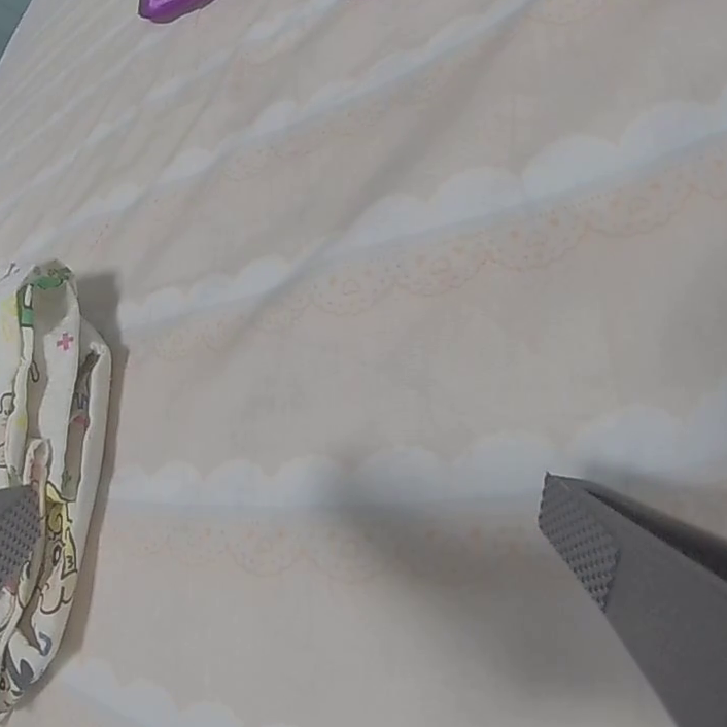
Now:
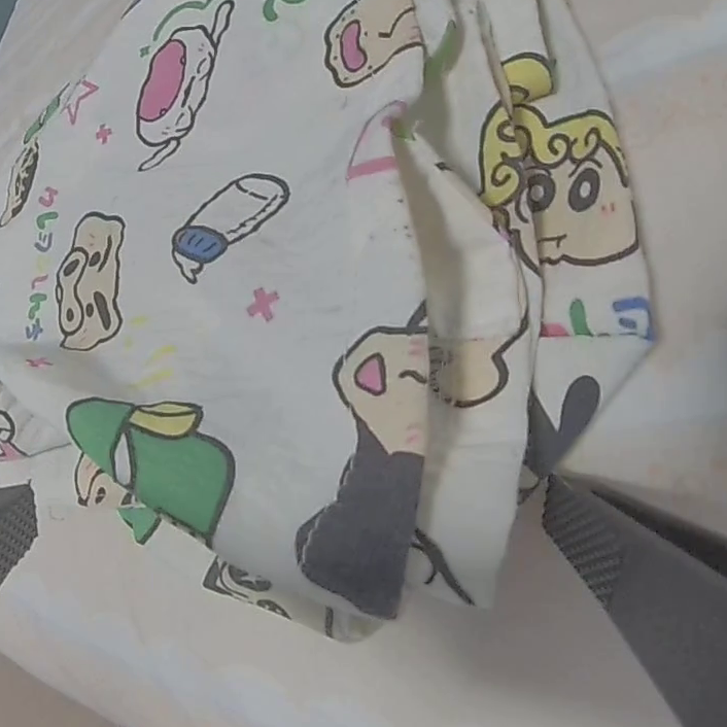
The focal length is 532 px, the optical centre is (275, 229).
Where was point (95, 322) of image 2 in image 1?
out of view
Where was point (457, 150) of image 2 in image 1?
hidden
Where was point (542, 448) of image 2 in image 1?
[20, 677]
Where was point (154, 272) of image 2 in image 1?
out of view
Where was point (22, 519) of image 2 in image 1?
on the gripper
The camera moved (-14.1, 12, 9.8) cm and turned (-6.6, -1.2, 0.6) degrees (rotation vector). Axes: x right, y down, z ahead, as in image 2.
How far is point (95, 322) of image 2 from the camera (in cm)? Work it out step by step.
Match in image 1: out of view, so can't triangulate
Depth: about 15.2 cm
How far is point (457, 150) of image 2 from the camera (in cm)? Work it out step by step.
Match in image 1: hidden, so can't triangulate
Depth: about 10.7 cm
